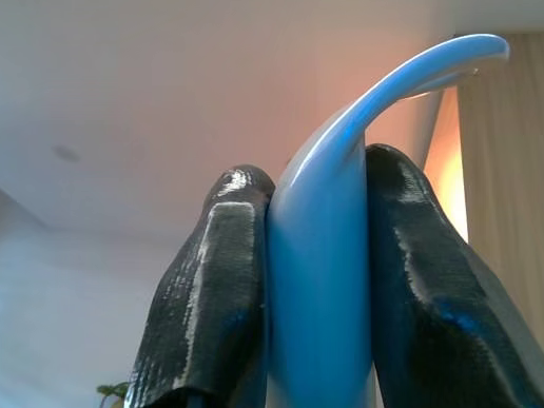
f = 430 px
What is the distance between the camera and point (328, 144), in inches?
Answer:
Approximately 3.1in.
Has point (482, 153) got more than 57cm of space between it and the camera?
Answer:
yes
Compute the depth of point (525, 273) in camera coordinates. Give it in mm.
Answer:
908mm from the camera.
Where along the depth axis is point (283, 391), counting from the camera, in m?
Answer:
The camera is 0.074m from point (283, 391).
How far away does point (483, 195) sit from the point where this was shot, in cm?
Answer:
Close to 99.2cm.
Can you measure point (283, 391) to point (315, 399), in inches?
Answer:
~0.2in
